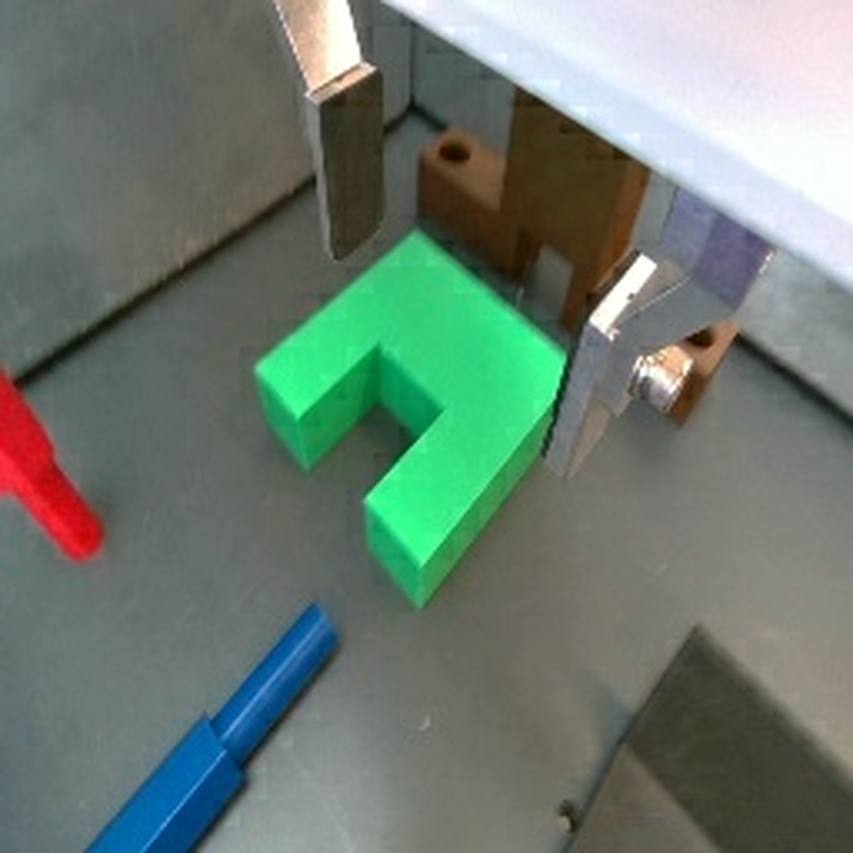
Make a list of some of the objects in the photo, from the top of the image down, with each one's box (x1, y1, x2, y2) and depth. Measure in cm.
- gray metal block: [0, 0, 410, 373], 26.8 cm
- brown plastic bracket: [420, 90, 736, 423], 24.2 cm
- green U-shaped block: [257, 233, 566, 606], 23.3 cm
- red plastic peg: [0, 373, 103, 560], 17.3 cm
- blue plastic peg: [90, 603, 337, 853], 16.0 cm
- gray metal block: [576, 630, 853, 853], 16.6 cm

